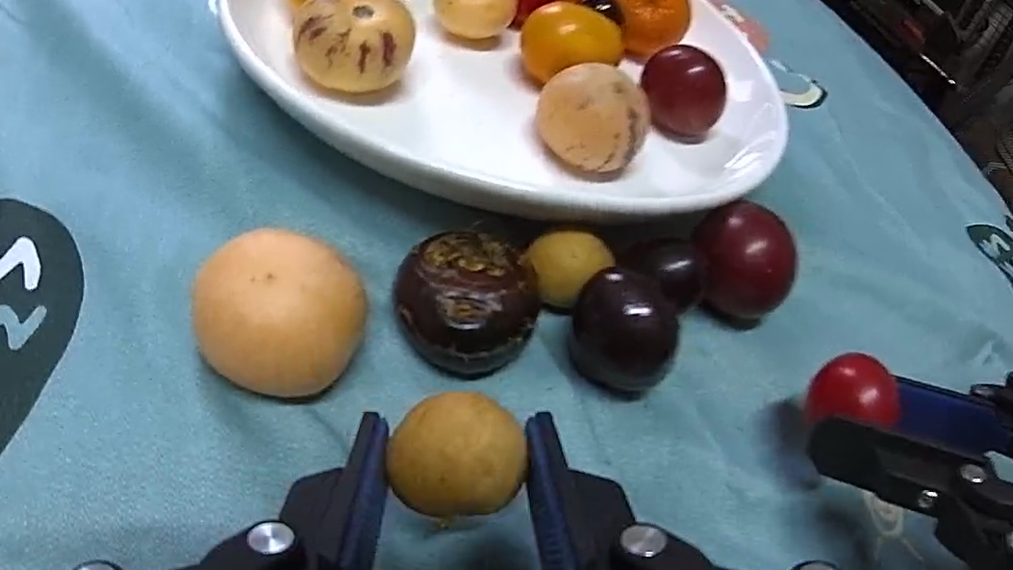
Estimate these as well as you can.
grip width for the large pale orange fruit at (x=279, y=312) ... 44 mm.
the large pale orange fruit at (x=279, y=312) or the desk at (x=89, y=81) farther away ... The desk.
true distance the small round yellow-brown fruit at (x=457, y=453) to the dark brown mottled fruit at (x=467, y=304) ... 51 mm.
